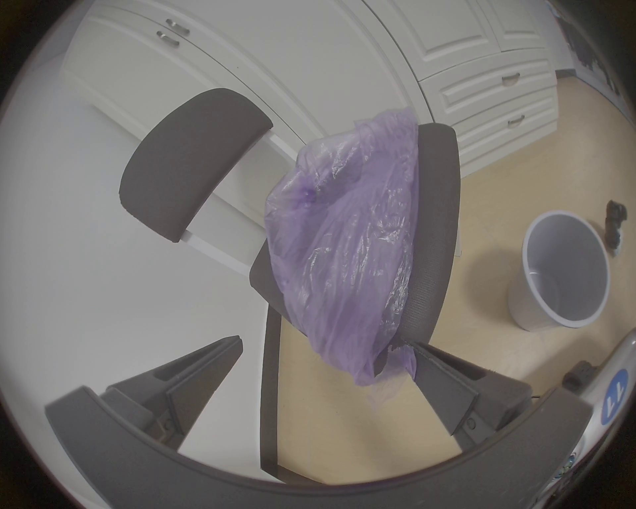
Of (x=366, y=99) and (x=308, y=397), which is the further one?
(x=308, y=397)

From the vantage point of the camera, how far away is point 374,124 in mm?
241

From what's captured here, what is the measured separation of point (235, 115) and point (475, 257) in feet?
2.589

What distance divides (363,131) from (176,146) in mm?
369

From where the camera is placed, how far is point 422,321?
120mm

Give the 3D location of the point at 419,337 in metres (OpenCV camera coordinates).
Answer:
(0.081, 0.065, 0.117)

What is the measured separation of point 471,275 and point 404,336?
505 mm

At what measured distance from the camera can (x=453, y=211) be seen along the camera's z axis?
0.488 ft

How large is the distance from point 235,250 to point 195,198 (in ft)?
1.927

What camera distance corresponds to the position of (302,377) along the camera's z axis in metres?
0.638

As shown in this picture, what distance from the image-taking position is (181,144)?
25.9 centimetres

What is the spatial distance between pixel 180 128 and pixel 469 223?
0.884m

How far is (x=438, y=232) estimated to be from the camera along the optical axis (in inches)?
5.64

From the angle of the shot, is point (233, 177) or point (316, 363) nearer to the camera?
point (233, 177)

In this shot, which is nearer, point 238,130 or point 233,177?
point 238,130

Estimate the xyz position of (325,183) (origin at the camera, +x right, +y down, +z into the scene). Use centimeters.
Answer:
(1.3, -11.8, 26.7)

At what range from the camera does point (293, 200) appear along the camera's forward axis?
10.10 inches

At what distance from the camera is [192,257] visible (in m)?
0.651

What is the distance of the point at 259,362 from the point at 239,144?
0.829 m

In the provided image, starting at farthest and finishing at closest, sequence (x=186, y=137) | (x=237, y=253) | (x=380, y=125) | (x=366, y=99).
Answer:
(x=237, y=253), (x=366, y=99), (x=186, y=137), (x=380, y=125)

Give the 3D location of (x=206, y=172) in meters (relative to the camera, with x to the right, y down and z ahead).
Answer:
(-0.237, -0.176, 0.303)

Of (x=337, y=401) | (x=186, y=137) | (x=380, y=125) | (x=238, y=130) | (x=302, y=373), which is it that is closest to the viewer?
(x=380, y=125)

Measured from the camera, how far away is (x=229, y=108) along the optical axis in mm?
303
